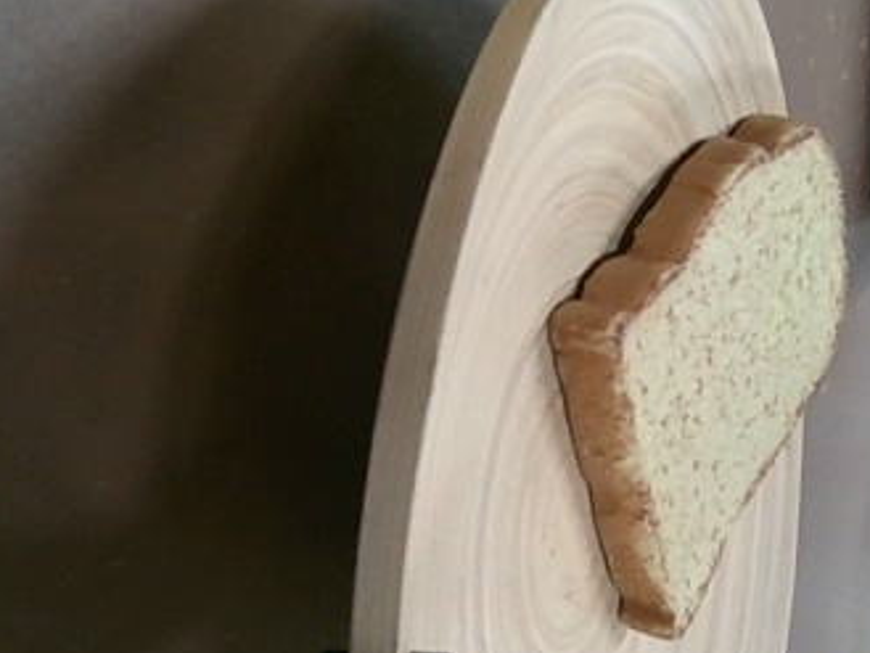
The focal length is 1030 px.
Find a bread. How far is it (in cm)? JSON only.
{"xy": [702, 355], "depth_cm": 27.7}
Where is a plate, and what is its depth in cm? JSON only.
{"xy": [490, 487], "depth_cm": 23.1}
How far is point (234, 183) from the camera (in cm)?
20.4
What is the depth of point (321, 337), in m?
0.232
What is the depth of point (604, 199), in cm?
25.4
